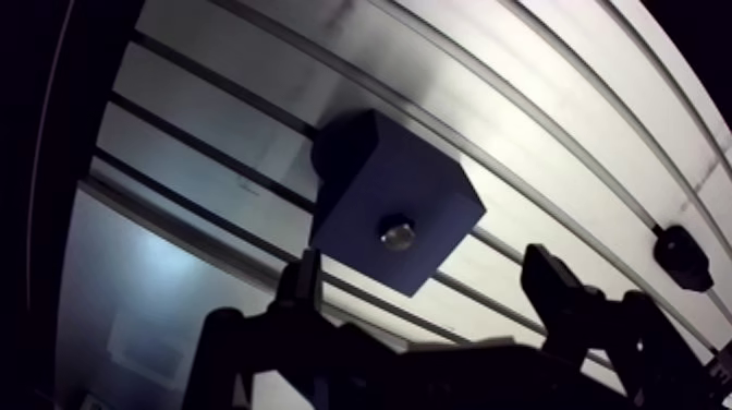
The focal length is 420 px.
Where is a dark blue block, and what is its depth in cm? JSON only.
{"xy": [394, 184], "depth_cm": 22.2}
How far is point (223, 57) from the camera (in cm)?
25.5
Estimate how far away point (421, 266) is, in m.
0.246
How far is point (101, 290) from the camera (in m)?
0.339
